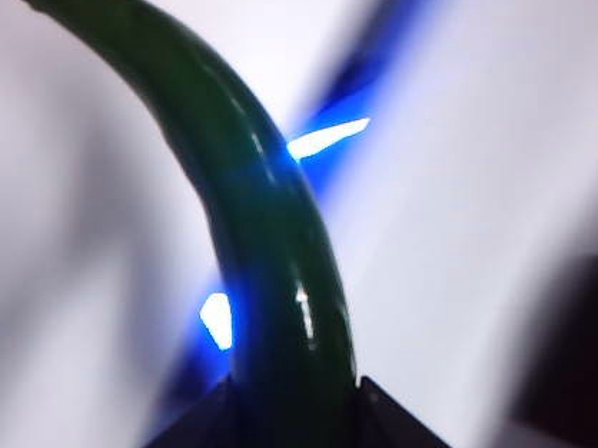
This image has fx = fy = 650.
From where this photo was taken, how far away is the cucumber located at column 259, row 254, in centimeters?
Its depth is about 11.0 cm.

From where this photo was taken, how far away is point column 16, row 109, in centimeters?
Its depth is about 19.7 cm.

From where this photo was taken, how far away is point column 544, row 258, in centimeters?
Its depth is about 27.4 cm.

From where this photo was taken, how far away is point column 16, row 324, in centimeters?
Its depth is about 20.6 cm.

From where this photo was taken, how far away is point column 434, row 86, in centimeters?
Its depth is about 24.7 cm.

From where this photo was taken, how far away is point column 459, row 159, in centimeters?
Its depth is about 25.5 cm.

